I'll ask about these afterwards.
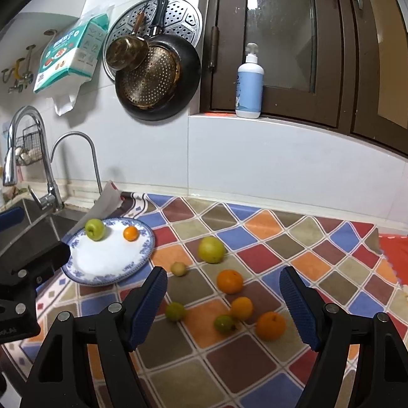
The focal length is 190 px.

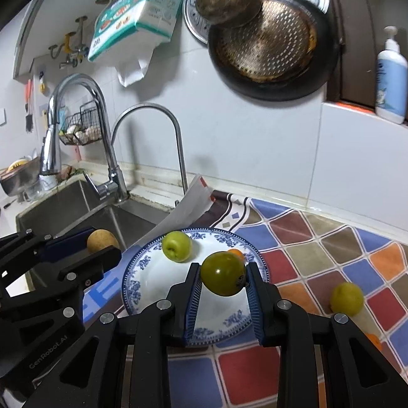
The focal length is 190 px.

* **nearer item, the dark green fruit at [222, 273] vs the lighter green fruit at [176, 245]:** The dark green fruit.
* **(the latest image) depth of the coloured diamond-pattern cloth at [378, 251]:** 0.28 m.
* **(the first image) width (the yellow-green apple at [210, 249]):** 0.05 m.
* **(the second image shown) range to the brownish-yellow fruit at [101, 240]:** 0.13 m.
